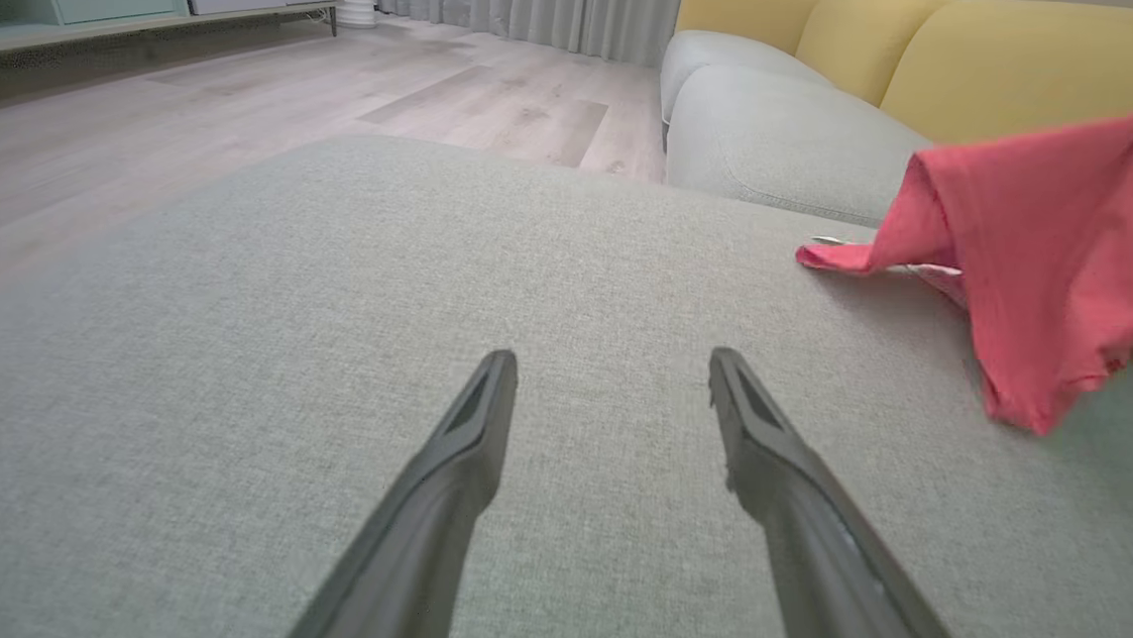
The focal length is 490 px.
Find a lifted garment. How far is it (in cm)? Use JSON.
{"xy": [1054, 243], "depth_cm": 24.4}
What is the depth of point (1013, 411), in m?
0.244
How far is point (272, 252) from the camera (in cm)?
26.9
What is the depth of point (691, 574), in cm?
17.0
